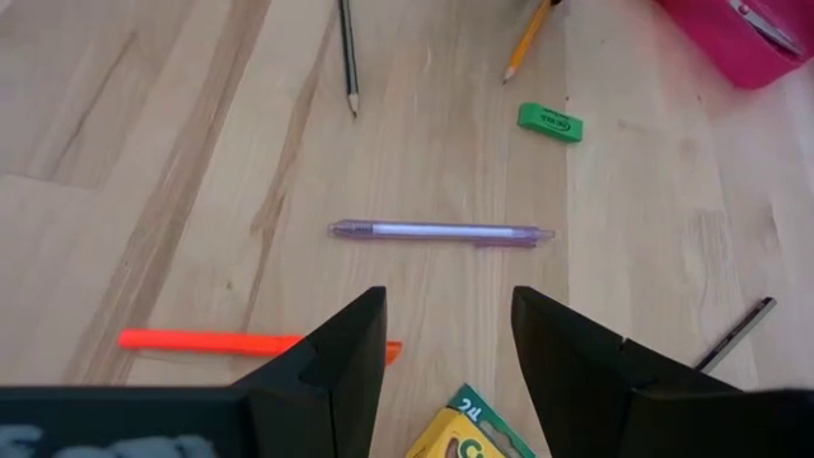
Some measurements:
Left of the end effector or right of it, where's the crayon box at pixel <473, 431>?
right
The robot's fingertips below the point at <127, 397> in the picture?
no
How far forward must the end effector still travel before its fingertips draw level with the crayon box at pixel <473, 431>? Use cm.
5.3
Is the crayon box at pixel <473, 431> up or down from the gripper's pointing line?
down
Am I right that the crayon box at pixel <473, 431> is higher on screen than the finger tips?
no
